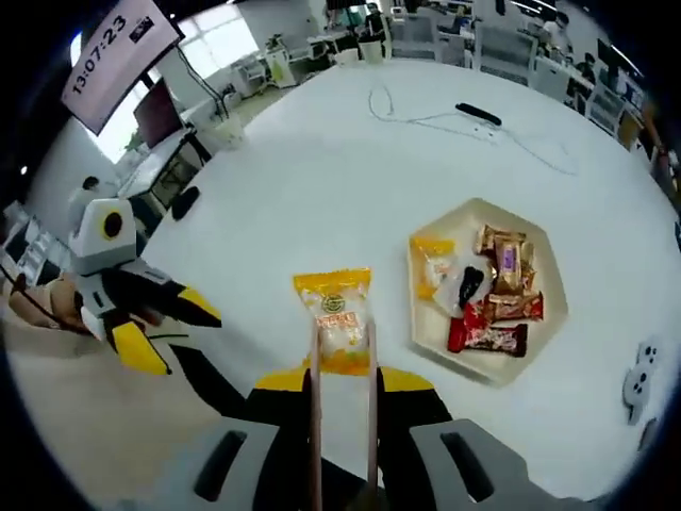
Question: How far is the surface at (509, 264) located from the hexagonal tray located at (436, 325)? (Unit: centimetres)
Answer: 10.5 cm

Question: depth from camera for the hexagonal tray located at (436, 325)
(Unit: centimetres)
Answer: 22.1 cm

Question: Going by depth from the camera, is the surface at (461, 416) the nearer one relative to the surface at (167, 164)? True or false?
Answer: true

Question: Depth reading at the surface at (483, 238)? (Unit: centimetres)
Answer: 23.6 cm

